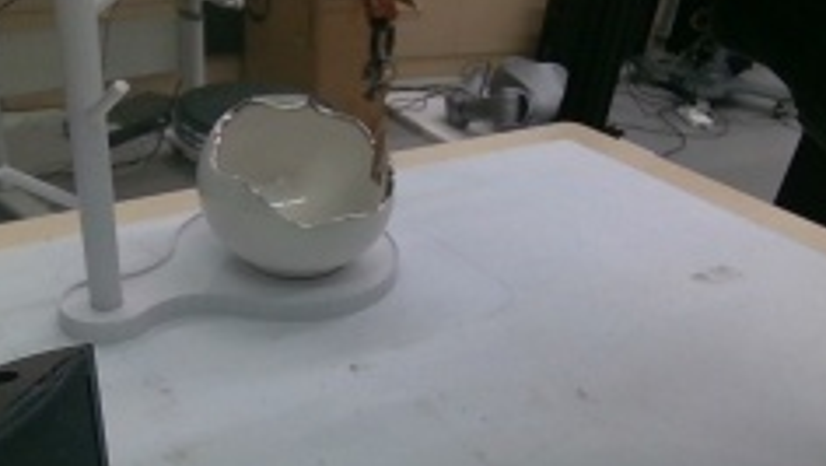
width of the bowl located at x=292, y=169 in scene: 13.2 centimeters
